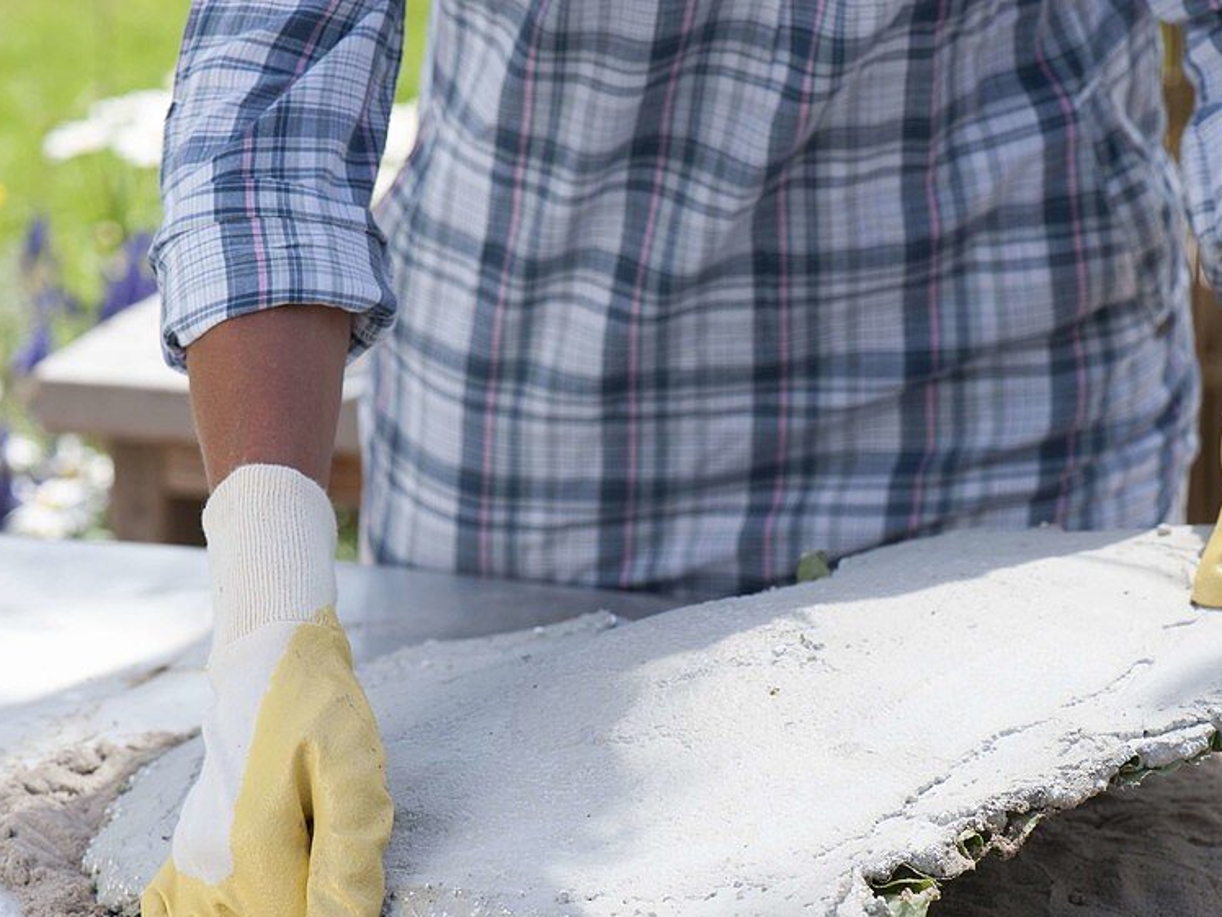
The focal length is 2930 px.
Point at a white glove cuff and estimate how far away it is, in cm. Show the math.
Location: (268, 550)
Edge pixels: (254, 630), (281, 466)
Apparent size = sqrt((281 - 254)^2 + (630 - 466)^2) = 166 px
True size ≈ 6.8 cm
Distance = focal length * true size / apparent size = 2930 * 6.8 / 166 = 120.0 cm
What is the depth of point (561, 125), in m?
1.406
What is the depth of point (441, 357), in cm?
149.3
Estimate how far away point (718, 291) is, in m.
1.454
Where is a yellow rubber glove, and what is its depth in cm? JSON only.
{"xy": [275, 762], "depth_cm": 113.4}
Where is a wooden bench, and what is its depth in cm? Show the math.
Location: (156, 427)
Edge pixels: (36, 373), (353, 505)
Apparent size = sqrt((353 - 36)^2 + (505 - 373)^2) = 343 px
True size ≈ 26.4 cm
Distance = focal length * true size / apparent size = 2930 * 26.4 / 343 = 225.5 cm
